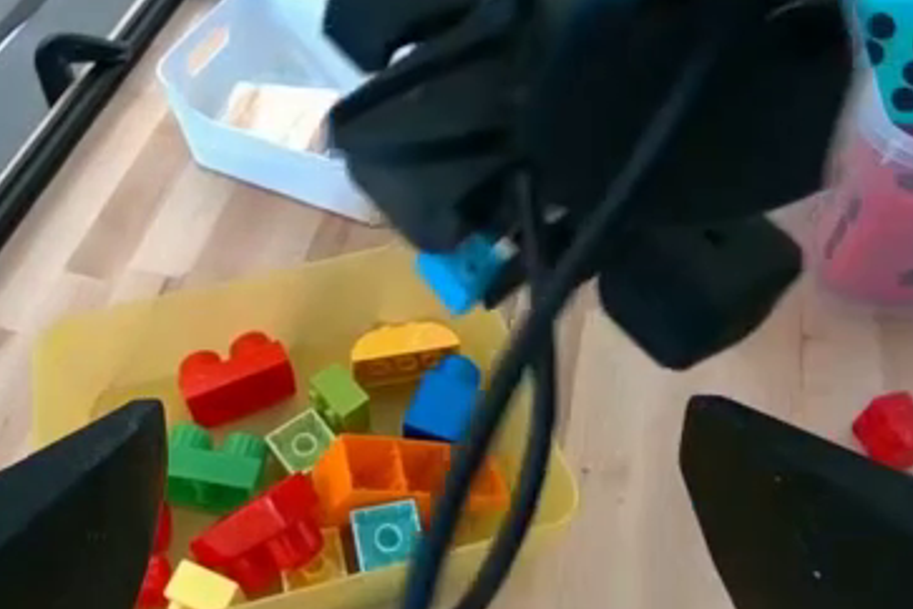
how far forward must the claw go to be level with the yellow bin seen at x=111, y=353
(A) 673 mm
(B) 344 mm
B
